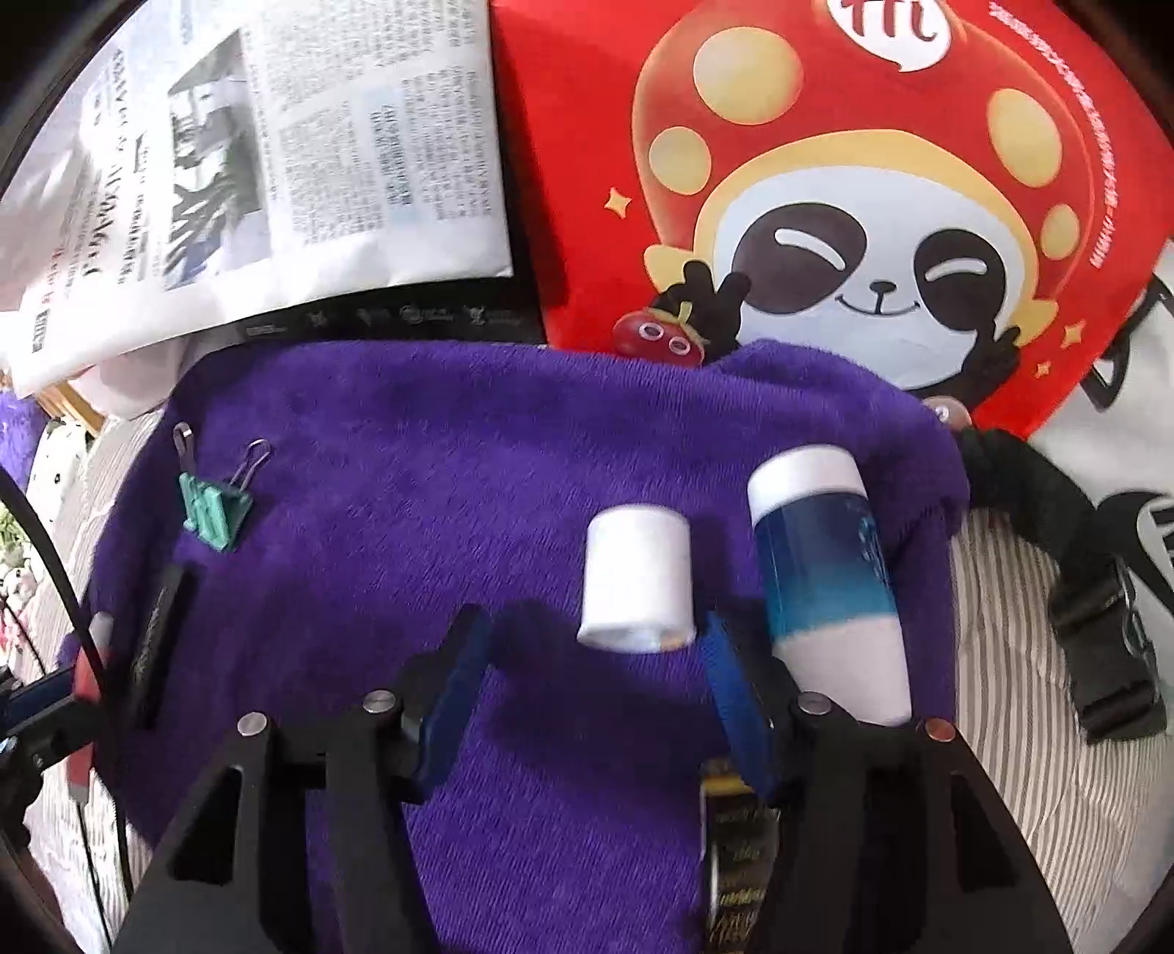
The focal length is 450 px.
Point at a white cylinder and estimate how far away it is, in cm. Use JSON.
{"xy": [637, 574], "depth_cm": 10.7}
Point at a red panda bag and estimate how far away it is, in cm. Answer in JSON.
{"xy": [870, 190], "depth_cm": 8.2}
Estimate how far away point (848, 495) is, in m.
0.11
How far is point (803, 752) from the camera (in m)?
0.06
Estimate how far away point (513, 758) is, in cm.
10.9
